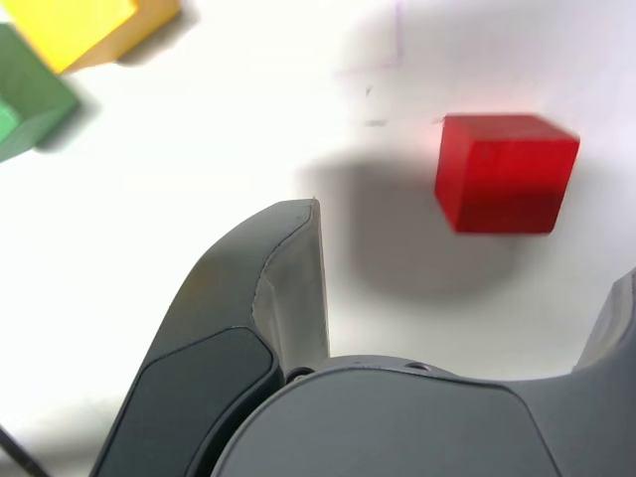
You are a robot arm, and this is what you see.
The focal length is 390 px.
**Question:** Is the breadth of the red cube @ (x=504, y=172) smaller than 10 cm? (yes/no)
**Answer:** yes

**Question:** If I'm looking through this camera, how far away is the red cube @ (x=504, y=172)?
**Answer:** Estimated at 14.5 cm.

